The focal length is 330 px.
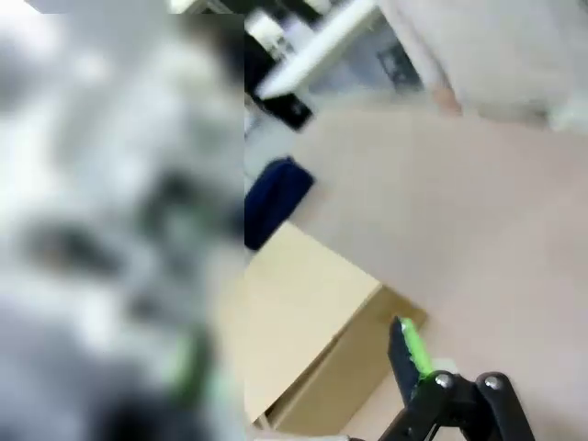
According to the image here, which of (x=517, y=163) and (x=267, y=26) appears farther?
(x=267, y=26)

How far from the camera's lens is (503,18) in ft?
1.000

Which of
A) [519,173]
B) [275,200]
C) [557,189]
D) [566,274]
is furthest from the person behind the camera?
[275,200]

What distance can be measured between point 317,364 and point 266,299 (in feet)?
0.452

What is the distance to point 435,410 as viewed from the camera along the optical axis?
0.090 metres

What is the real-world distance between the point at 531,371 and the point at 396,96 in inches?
106.42

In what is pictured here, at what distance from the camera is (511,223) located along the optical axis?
0.978ft

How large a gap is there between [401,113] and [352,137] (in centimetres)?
12.9

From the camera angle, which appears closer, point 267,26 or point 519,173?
point 519,173

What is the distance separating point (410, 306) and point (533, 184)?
0.635ft

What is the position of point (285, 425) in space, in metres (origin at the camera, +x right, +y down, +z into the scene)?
(-0.009, 0.194, 0.289)

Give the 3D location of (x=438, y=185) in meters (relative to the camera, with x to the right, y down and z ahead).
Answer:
(0.193, -0.058, 0.416)

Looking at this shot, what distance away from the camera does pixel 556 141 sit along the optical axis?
29.1 cm

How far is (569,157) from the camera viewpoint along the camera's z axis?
0.268 metres

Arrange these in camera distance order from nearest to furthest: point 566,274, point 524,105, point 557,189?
point 566,274 → point 557,189 → point 524,105

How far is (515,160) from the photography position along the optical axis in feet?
1.083

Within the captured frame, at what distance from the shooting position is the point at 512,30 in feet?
1.012

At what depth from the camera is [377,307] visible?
0.280 meters

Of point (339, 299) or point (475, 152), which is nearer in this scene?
point (339, 299)

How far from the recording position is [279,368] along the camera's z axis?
0.310m

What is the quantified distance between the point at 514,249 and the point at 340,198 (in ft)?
1.141

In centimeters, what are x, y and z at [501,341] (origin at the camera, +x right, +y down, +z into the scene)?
(18.3, 10.0, 24.5)

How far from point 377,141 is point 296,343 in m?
0.427
